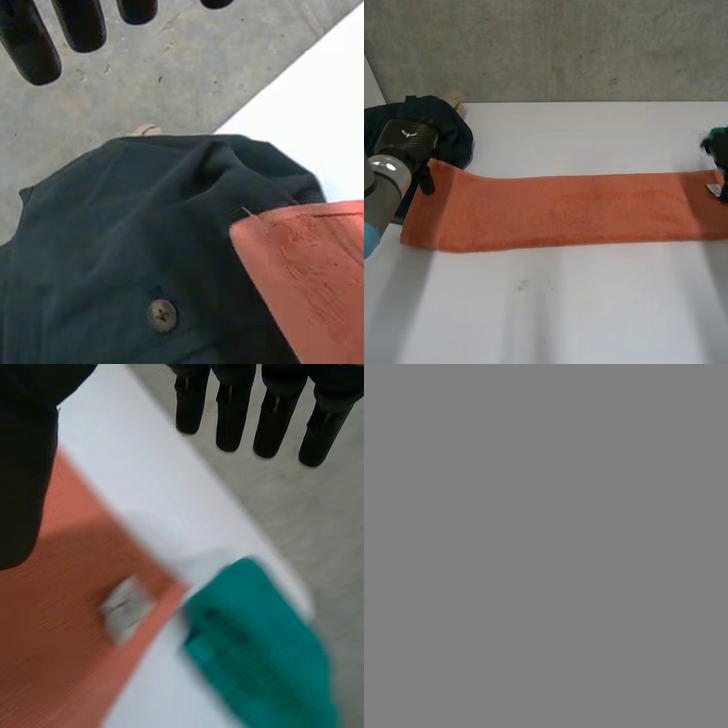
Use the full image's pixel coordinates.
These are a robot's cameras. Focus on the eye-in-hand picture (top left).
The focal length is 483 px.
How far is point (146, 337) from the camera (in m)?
0.227
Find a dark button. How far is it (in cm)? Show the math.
Position in the image: (162, 314)
Edge pixels: (163, 299), (163, 334)
Size in the image = 334 - 299 = 35 px
True size ≈ 1.6 cm
Depth = focal length · true size / size in the image = 483 · 1.6 / 35 = 22.1 cm
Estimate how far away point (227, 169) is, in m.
0.290
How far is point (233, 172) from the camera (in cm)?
27.4
